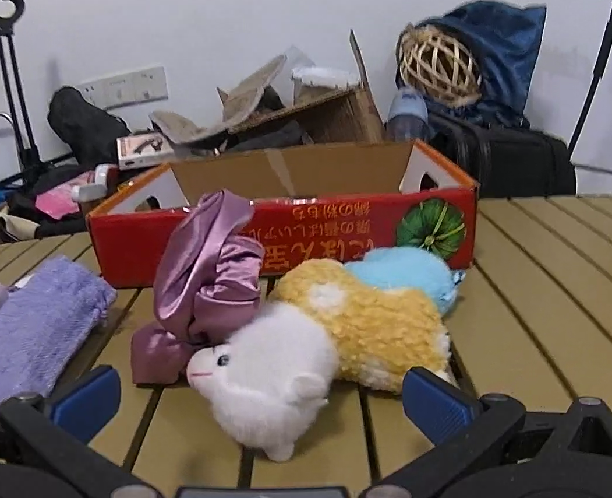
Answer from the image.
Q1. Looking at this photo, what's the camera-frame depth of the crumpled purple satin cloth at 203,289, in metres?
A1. The camera is 0.198m from the crumpled purple satin cloth at 203,289.

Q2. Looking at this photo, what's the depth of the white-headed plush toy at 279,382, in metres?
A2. The camera is 0.176m from the white-headed plush toy at 279,382.

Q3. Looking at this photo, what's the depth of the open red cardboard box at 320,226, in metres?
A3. The camera is 0.336m from the open red cardboard box at 320,226.

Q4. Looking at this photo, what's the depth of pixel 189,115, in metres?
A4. The camera is 1.051m from pixel 189,115.

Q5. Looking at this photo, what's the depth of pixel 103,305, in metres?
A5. The camera is 0.291m from pixel 103,305.

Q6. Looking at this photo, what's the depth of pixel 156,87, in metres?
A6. The camera is 1.019m from pixel 156,87.

